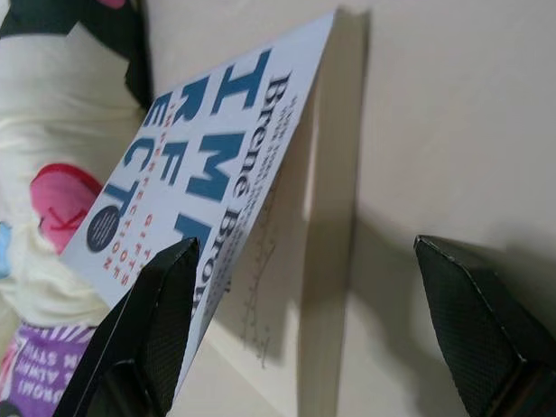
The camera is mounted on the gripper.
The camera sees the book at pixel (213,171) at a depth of 6 in.
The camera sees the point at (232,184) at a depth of 5 in.
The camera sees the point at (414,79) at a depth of 4 in.
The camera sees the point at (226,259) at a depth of 5 in.
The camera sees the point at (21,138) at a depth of 12 in.
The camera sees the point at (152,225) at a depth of 7 in.
